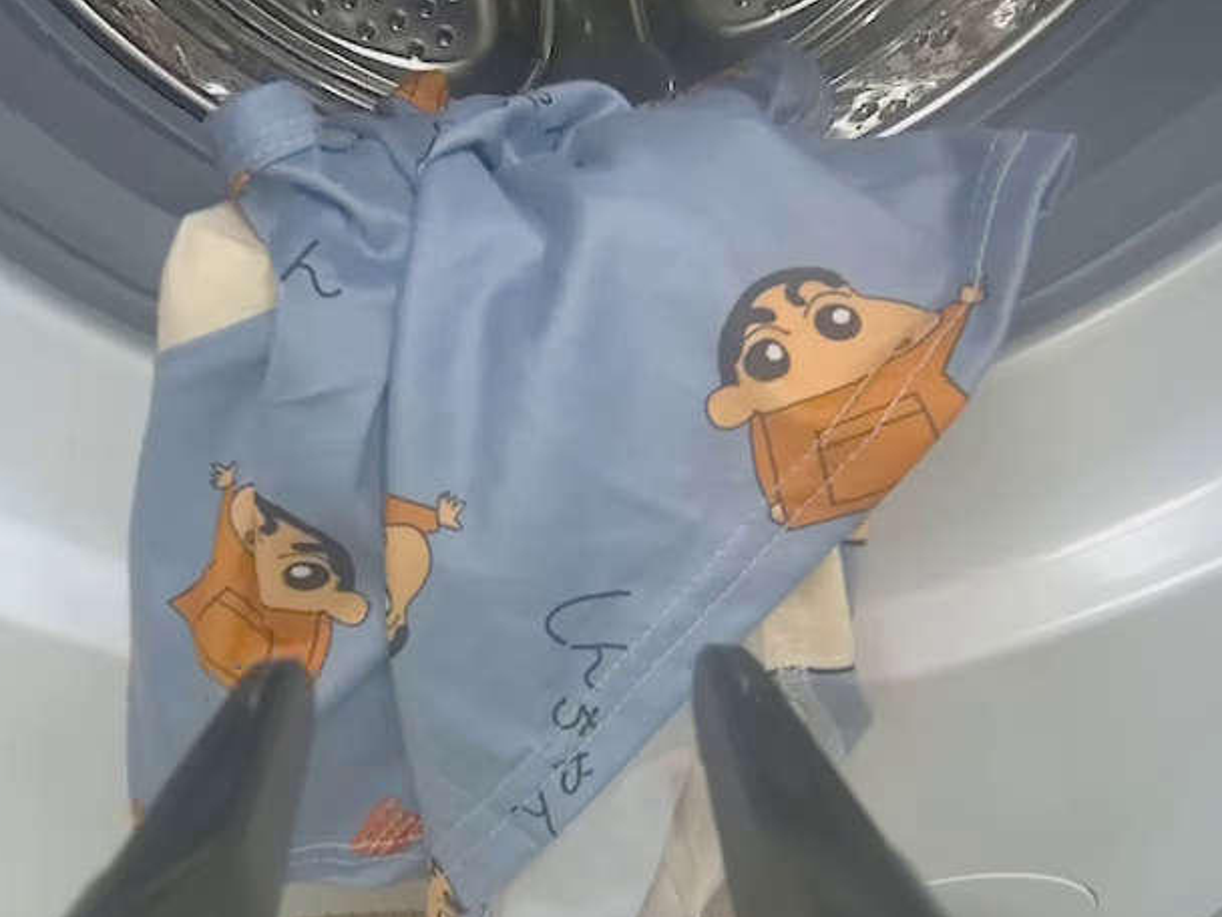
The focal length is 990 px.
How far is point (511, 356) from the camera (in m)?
0.182
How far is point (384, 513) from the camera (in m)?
0.193
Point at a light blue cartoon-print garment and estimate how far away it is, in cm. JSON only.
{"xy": [587, 330], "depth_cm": 17.9}
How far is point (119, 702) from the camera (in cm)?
26.4
